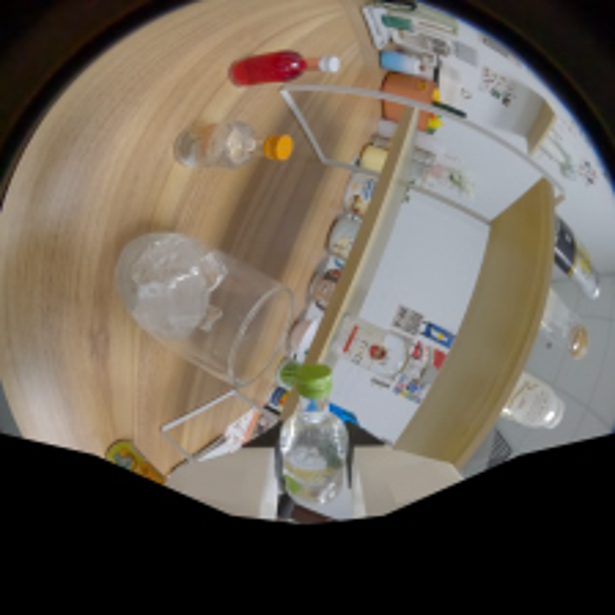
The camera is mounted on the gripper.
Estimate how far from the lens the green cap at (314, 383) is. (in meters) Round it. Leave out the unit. 0.10
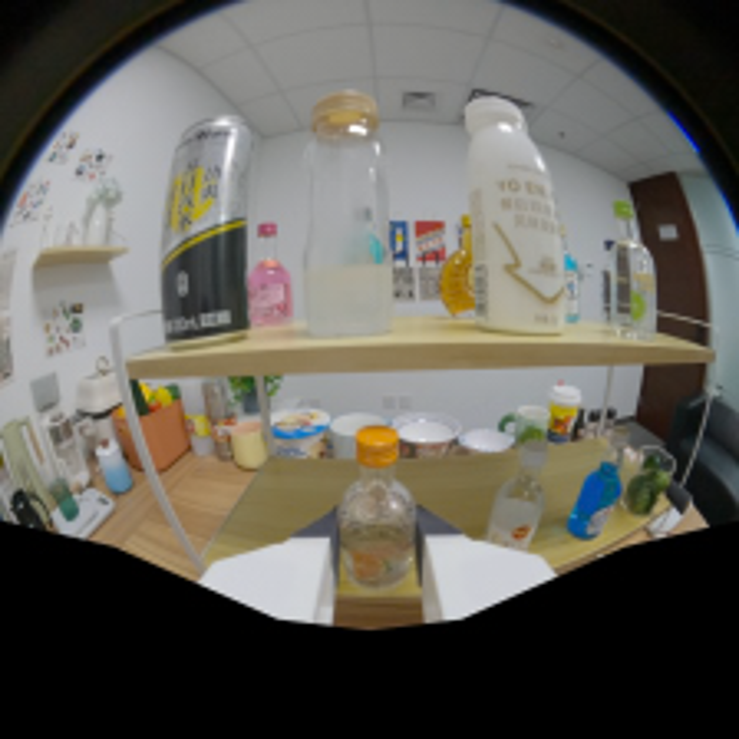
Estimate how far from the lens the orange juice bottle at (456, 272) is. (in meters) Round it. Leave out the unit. 0.22
